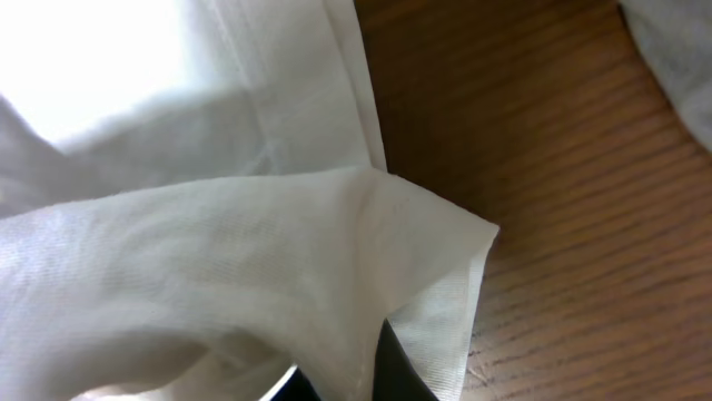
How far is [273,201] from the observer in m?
0.091

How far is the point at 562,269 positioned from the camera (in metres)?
0.095

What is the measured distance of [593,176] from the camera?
9.0 cm

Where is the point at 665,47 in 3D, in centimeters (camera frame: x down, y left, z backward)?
(-3.4, -6.9, -7.9)

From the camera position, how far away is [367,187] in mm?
92

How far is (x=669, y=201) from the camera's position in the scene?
0.089 metres

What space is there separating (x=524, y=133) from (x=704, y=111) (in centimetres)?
3.9

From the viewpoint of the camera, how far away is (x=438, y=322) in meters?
0.099

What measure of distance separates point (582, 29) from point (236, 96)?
0.277 ft

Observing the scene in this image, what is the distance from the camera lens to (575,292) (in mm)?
96

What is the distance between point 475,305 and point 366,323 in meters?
0.036

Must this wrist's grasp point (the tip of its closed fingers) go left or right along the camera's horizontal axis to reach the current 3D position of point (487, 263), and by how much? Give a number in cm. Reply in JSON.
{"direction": "right", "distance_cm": 3.6}

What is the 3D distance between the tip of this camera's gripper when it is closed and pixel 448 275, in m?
0.030

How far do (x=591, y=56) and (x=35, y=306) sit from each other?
0.511 ft

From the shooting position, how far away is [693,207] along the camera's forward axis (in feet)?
0.293

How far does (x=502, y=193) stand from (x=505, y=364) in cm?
5.0

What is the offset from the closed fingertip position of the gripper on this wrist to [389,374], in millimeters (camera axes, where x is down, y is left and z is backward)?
(-6, -6, 35)

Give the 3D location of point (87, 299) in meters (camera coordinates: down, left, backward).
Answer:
(0.027, 0.071, -0.096)

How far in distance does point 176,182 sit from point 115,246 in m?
0.023

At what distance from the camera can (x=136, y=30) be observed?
8.8 cm

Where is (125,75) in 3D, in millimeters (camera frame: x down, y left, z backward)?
(-31, 58, -91)
